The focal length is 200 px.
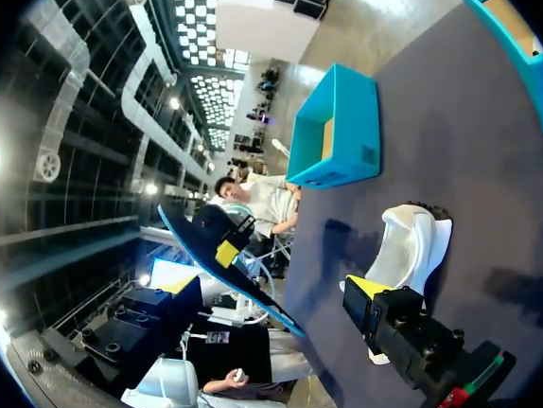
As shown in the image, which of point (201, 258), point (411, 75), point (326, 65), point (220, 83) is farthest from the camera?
point (220, 83)

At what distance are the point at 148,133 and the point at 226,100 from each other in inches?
139.95

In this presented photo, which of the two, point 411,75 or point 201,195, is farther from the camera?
point 201,195

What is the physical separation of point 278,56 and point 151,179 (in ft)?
20.446

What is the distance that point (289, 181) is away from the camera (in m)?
0.725

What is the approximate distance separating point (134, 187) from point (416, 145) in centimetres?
743.2

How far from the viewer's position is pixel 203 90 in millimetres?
7066

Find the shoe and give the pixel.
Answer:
(412, 243)

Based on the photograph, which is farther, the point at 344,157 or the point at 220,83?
the point at 220,83

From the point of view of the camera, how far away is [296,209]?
1.581 m

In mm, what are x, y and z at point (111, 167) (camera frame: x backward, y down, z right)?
(-4353, -1091, -4681)

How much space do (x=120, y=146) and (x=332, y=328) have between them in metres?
6.574

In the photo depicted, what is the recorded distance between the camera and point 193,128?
7.708m

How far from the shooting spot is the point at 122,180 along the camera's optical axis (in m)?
5.029

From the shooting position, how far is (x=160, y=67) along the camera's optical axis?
473.7 centimetres

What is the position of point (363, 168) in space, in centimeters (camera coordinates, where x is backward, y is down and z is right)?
(-42.6, -8.2, 21.5)

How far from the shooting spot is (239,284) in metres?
0.244

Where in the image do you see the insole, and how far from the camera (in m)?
(241,281), 0.254 m

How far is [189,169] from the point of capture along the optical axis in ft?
26.416
